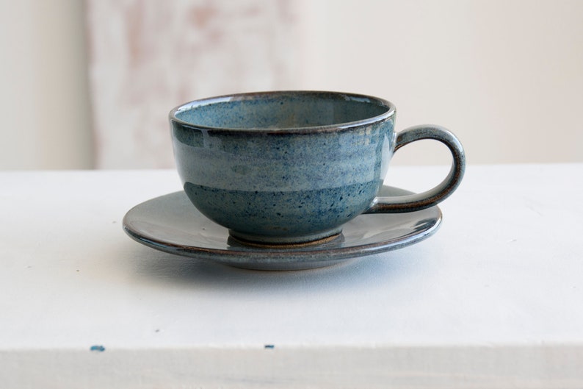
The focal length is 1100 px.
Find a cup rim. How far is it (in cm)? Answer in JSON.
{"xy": [289, 129], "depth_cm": 47.5}
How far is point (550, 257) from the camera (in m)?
0.528
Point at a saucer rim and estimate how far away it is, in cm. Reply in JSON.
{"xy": [280, 254], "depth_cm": 47.8}
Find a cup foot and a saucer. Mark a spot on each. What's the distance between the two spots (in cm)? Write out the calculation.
Cup foot: pixel (285, 240), depth ≈ 51.4 cm
Saucer: pixel (218, 245), depth ≈ 51.0 cm
Difference in the image plane ≈ 3.1 cm
Depth difference = 51.4 - 51.0 = 0.4 cm
Total distance = √(difference in the image plane² + depth difference²) = √(3.1² + 0.4²) = 3.1 cm
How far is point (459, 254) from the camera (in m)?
0.534
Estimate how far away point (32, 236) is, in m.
0.579
